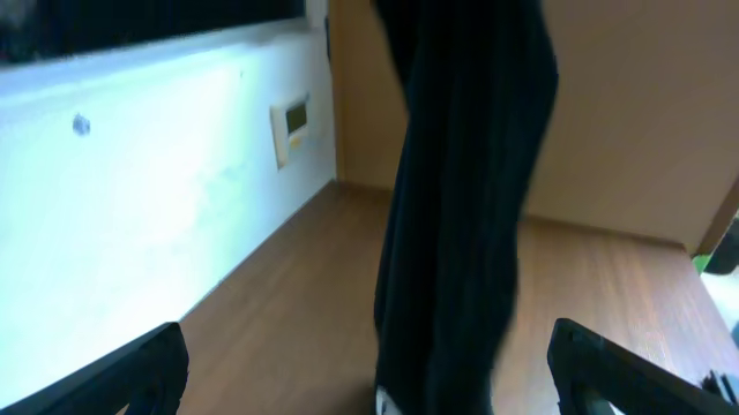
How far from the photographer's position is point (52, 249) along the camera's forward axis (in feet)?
1.332

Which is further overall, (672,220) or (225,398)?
(672,220)

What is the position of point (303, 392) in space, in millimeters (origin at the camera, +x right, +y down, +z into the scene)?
(-89, 243, 492)

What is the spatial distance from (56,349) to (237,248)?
0.310 meters

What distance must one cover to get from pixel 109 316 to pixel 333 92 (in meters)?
0.664

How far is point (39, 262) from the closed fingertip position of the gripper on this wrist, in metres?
0.466

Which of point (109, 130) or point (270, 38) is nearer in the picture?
point (109, 130)

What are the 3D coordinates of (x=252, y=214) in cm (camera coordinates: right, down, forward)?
(-22.9, 1.3, 72.6)

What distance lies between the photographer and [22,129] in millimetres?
364

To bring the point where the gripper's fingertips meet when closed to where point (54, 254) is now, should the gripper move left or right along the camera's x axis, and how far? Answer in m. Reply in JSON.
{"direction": "left", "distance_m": 0.347}

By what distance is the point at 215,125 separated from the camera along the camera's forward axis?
596 mm

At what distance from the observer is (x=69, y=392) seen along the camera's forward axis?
6.1 centimetres

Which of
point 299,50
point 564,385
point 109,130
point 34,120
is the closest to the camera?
point 564,385

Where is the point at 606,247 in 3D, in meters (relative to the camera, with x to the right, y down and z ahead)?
(0.475, 0.078, 0.749)

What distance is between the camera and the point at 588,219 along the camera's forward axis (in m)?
0.807

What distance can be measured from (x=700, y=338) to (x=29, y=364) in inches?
34.56

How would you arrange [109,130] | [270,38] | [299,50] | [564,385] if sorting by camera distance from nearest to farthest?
[564,385] < [109,130] < [270,38] < [299,50]

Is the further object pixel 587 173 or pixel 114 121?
pixel 587 173

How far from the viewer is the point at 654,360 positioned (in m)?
0.523

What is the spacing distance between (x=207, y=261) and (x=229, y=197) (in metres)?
0.115

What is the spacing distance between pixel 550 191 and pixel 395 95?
40.8 centimetres

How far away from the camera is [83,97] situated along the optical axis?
1.351 ft

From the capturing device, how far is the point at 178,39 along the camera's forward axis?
1.803 ft

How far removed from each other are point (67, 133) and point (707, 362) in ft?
2.822

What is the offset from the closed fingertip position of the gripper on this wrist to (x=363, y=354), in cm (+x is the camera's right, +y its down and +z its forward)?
(-1.0, 17.8, 44.6)

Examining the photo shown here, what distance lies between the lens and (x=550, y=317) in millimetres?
594

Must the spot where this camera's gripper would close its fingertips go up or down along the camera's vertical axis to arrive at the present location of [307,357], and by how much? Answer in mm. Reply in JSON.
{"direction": "down", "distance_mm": 181}
